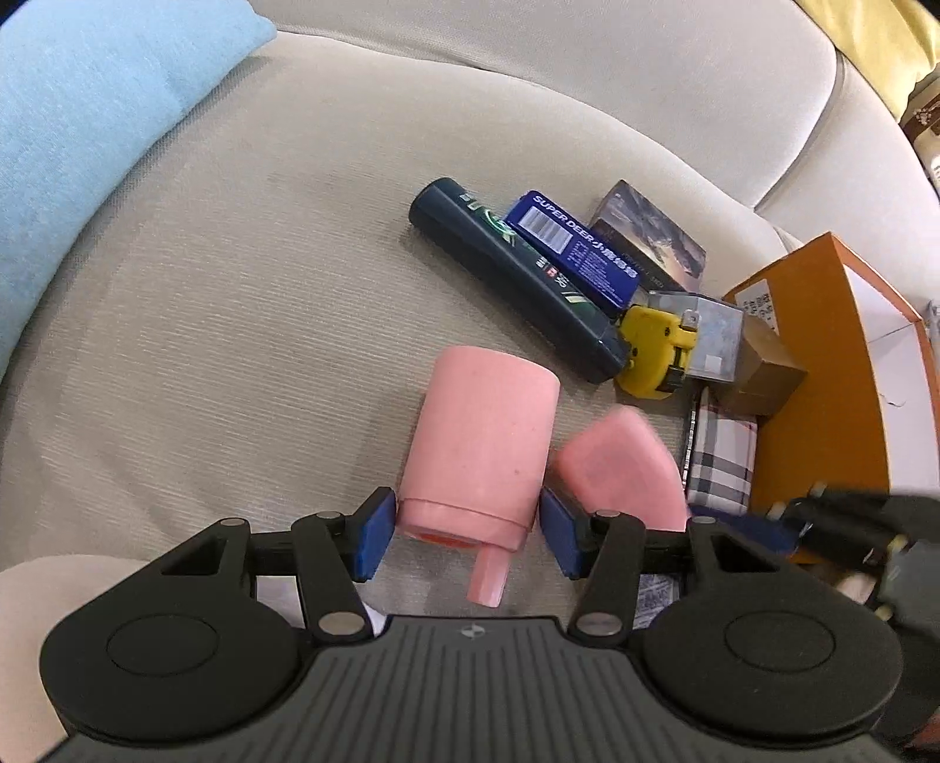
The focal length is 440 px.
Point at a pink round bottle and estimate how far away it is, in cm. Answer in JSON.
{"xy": [482, 435], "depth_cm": 14.1}
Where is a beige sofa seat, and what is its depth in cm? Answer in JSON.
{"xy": [235, 329], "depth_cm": 17.3}
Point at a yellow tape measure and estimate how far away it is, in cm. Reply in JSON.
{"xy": [658, 347], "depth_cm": 21.3}
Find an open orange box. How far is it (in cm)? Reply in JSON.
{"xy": [834, 376], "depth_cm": 19.9}
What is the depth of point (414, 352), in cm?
20.1
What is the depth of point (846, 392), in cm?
18.9
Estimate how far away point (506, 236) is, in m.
0.21
